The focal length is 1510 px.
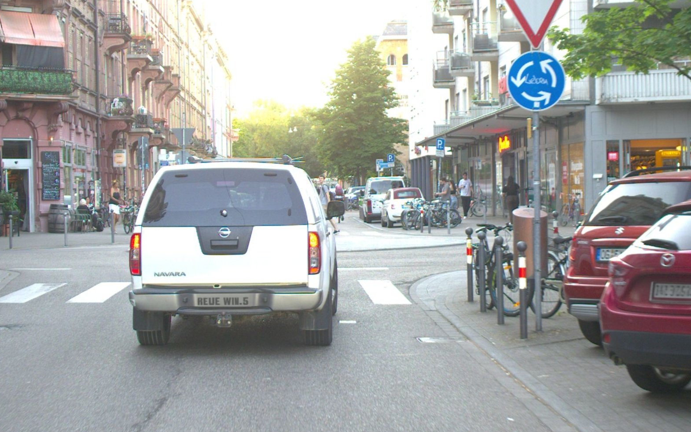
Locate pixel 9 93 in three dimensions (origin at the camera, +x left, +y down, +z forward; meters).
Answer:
(10.63, -3.87, 47.48)

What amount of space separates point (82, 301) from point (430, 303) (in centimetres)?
448

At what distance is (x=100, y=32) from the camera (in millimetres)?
57875

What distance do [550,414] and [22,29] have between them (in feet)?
132

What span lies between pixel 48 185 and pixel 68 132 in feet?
6.19

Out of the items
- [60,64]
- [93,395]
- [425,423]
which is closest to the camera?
[425,423]

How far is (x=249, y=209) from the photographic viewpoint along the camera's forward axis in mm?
13237

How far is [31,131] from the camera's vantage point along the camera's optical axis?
1946 inches

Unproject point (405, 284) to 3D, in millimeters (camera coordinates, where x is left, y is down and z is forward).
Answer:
(-886, 1019, 22481)

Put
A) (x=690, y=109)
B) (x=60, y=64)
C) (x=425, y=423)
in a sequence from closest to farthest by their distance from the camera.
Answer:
(x=425, y=423) < (x=690, y=109) < (x=60, y=64)

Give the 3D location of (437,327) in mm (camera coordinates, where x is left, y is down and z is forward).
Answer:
(-987, 1196, 16231)

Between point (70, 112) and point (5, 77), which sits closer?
point (5, 77)

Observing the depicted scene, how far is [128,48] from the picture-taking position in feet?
212

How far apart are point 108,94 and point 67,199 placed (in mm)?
10581

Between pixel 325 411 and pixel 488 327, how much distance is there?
5.82m

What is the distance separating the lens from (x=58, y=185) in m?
49.9

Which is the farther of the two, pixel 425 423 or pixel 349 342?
pixel 349 342

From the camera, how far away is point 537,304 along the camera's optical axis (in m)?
16.8

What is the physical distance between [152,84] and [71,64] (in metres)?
29.4

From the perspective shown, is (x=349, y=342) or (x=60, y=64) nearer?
(x=349, y=342)

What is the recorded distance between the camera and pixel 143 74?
240 ft

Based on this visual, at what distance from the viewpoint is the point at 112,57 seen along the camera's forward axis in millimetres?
60874

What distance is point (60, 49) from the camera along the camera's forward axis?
49105mm
